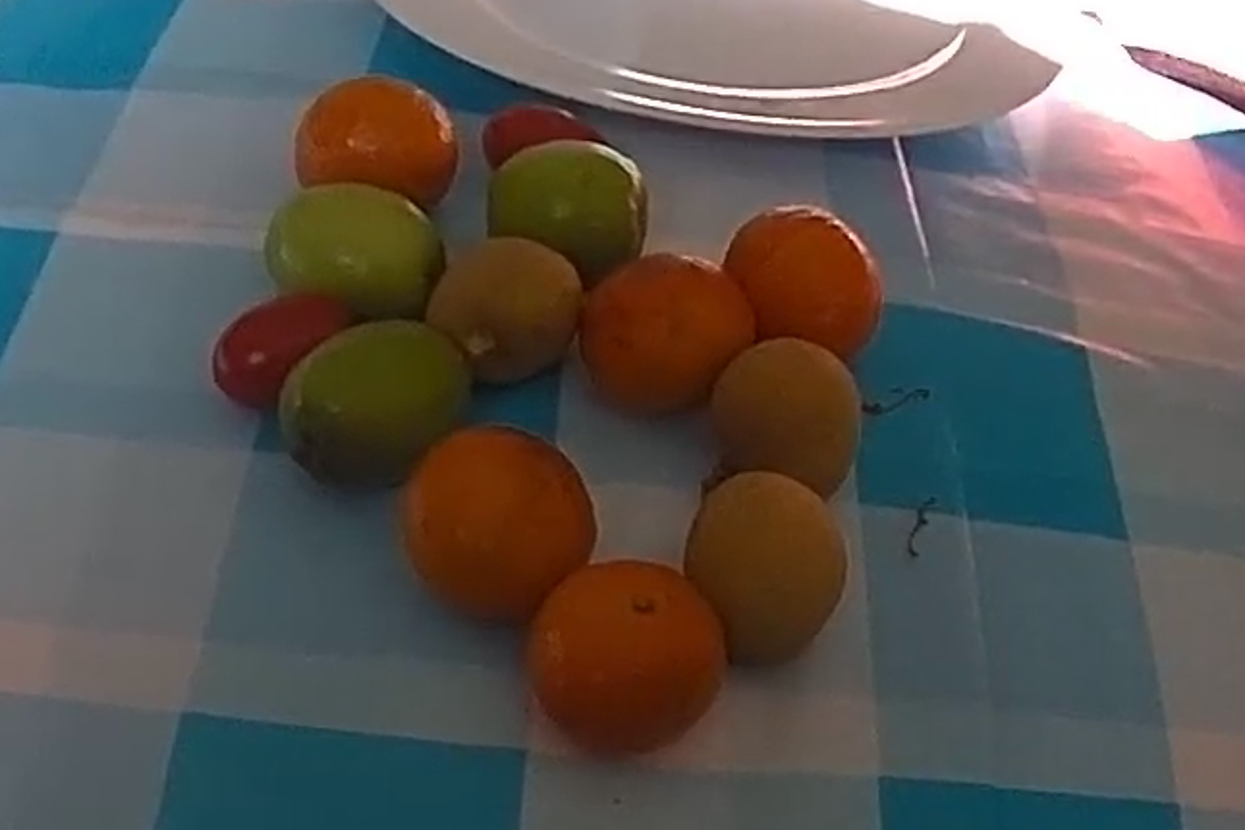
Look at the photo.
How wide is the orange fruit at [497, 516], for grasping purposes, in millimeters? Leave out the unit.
31
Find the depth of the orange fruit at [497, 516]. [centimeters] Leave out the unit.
22.5
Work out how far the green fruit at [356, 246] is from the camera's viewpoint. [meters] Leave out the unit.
0.268
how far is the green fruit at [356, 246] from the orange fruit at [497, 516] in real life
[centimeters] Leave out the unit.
7.4
